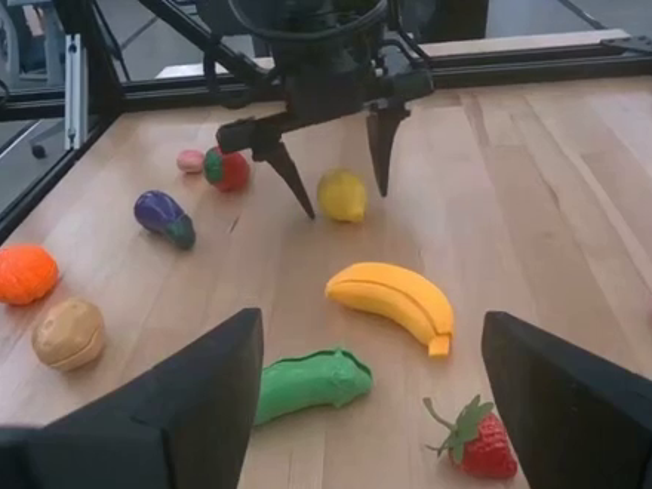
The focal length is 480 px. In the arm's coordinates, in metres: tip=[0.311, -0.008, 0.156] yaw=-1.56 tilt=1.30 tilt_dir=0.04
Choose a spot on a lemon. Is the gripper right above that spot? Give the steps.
Lemon: pixel (341, 193)
Going straight down, the gripper lands: below the image
Error right in the image ≈ -0.010 m
Error up in the image ≈ 0.288 m
Image right, in the arm's axes = (cos(yaw), sin(yaw)) = (cos(-1.56), sin(-1.56)) = (0.011, -1.000)
Image up, in the arm's axes = (-sin(yaw), cos(yaw)) = (1.000, 0.011)
Move = error right × image right + error up × image up = -0.010 × (0.011, -1.000) + 0.288 × (1.000, 0.011) = (0.288, 0.013) m
Goal = tip + move = (0.311, -0.008) + (0.288, 0.013) = (0.599, 0.005) m
Length of the move = √(0.288² + 0.013²) = 0.288 m
Lined up (within 0.02 m)? 0.288 ≥ 0.02, so no
